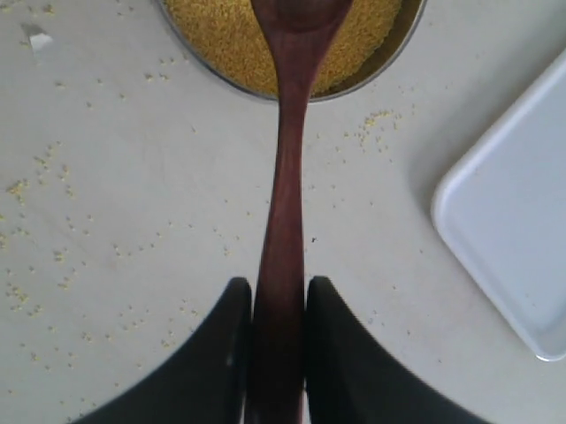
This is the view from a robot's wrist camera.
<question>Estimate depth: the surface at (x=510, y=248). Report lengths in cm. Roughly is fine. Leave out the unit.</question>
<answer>34</answer>
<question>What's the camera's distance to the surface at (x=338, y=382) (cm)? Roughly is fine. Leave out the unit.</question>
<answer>7</answer>
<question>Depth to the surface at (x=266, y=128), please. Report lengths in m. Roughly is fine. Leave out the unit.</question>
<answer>0.27</answer>
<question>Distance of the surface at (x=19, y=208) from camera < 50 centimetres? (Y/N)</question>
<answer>Y.</answer>
